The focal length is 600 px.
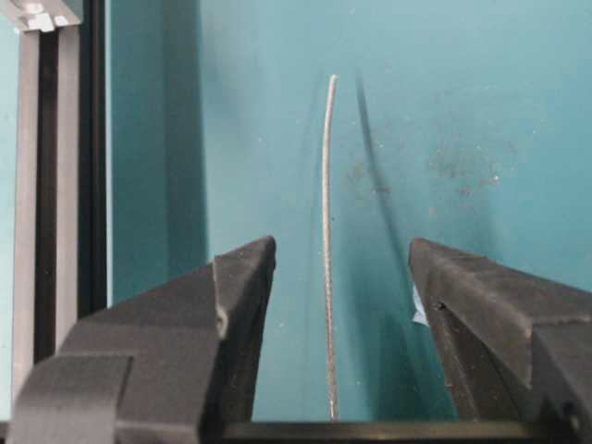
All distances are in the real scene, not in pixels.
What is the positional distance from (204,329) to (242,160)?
0.436 ft

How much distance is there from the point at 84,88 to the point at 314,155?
78mm

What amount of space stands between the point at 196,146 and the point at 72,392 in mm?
151

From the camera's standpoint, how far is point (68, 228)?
17.4 cm

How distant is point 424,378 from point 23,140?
0.14 metres

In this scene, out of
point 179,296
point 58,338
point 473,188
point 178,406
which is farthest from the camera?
point 473,188

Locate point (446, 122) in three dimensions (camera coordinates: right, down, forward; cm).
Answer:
(5.3, -3.7, 20.7)

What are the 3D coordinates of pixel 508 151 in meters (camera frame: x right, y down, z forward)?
(0.073, -0.027, 0.203)

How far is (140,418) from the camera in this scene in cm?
6.9

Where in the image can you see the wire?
(327,250)

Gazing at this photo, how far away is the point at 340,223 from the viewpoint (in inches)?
8.07

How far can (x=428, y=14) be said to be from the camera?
0.703 feet

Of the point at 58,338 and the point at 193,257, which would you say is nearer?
the point at 58,338

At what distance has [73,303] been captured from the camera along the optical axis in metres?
0.17

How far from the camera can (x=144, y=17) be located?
0.23m

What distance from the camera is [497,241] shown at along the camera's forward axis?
7.79 inches

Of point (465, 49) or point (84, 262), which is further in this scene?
point (465, 49)

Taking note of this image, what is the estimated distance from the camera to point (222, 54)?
0.22 metres
